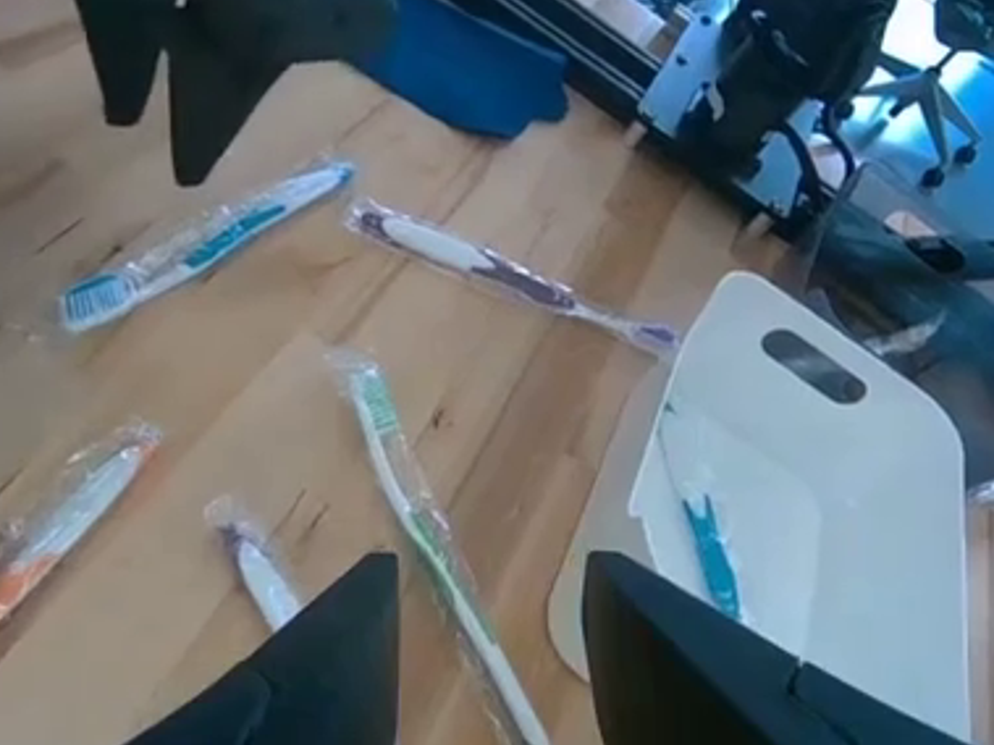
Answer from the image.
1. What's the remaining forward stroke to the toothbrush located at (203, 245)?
28.6 cm ahead.
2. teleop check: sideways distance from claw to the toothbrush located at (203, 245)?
11.1 cm to the left, more or less.
